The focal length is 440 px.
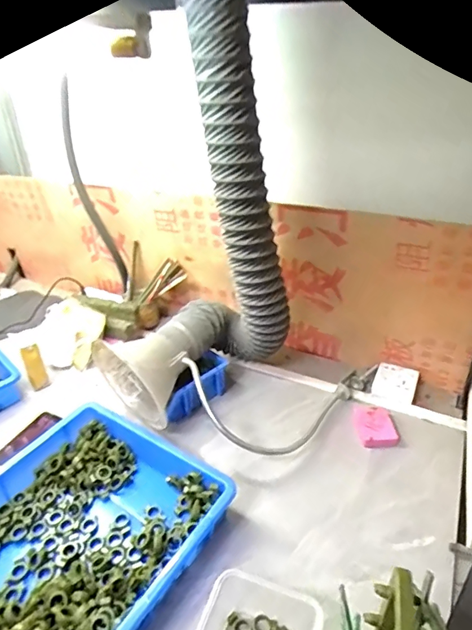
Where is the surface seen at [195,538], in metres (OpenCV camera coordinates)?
(-0.061, 0.335, 0.675)

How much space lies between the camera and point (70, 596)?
2.125 feet

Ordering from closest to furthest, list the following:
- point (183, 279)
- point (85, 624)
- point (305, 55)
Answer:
point (85, 624) < point (305, 55) < point (183, 279)

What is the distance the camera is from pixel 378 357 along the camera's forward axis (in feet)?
3.467

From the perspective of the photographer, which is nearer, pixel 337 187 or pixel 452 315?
pixel 452 315

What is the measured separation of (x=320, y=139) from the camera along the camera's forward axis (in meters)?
1.014

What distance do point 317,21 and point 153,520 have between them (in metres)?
0.998

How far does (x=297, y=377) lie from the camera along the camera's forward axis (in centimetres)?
109.3

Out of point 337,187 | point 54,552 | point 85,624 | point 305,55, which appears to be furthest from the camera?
point 337,187

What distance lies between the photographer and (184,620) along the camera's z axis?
25.76 inches

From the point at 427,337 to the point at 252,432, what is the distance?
432mm

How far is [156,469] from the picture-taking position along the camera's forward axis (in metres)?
0.843

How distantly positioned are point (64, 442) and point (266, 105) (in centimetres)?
78.7

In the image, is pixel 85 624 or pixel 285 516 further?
pixel 285 516

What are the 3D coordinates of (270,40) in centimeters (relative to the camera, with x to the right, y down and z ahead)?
(6.8, -53.3, 85.1)

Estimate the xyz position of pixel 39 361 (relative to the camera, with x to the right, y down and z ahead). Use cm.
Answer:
(-45.2, 10.6, 102.8)

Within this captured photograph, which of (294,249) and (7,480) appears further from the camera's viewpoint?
(294,249)

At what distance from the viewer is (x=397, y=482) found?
827mm

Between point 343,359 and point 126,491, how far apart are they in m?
0.587

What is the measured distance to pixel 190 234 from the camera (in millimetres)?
1108

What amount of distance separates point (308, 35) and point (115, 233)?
2.201 feet

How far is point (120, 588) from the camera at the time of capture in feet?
2.160

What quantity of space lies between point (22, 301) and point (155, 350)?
715 mm
